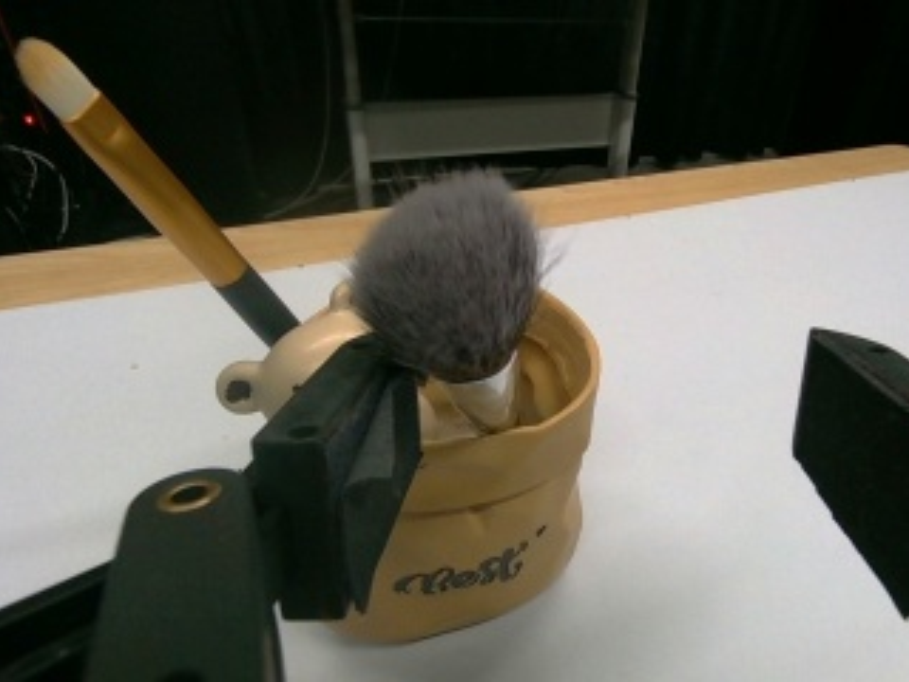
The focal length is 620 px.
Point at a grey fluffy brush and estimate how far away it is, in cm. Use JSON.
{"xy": [450, 279], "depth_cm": 7.6}
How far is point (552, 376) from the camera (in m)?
0.179
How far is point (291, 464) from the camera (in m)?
0.066
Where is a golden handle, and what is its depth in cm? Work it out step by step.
Pixel: (160, 183)
Endpoints: (21, 43), (285, 333)
Size in the image = sqrt((285 - 21)^2 + (333 - 43)^2) = 392 px
Actual size ≈ 5.9 cm
Depth = focal length * actual size / size in the image = 620 * 5.9 / 392 = 9.3 cm
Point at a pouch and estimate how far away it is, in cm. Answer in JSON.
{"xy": [478, 481], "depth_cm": 13.7}
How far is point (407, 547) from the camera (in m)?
0.143
